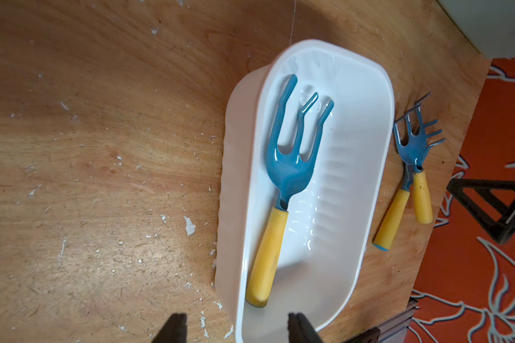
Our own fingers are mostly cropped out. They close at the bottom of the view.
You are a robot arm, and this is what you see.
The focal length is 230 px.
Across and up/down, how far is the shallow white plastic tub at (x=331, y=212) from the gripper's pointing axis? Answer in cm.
Go 12 cm to the right and 6 cm down.

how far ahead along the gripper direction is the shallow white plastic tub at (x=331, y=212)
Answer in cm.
18 cm or so.

